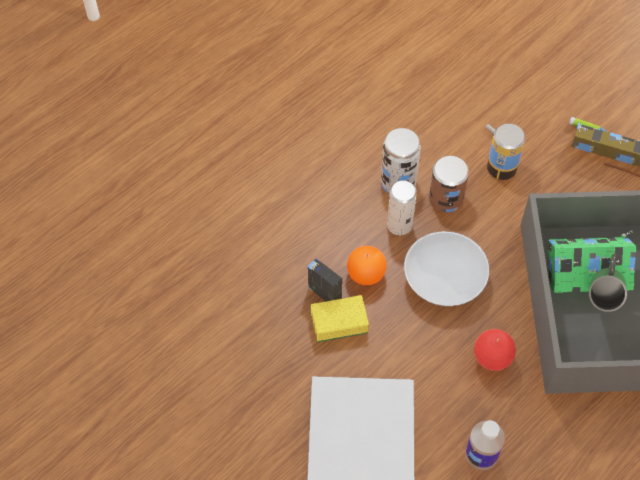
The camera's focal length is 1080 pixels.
What distance separates the bowl at pixel (446,268) from the camera?
a: 7.3 feet b: 10.6 feet
a

What distance separates the sponge at pixel (339,318) from the camera?
a: 7.0 feet b: 3.4 feet
a

What distance separates the surface at (367,394) from the camera?
a: 48.5 feet b: 25.1 feet c: 13.0 feet d: 6.7 feet
d

What distance separates the surface at (20,143) from the camera?
a: 15.1 feet b: 7.8 feet c: 4.1 feet d: 29.2 feet
b

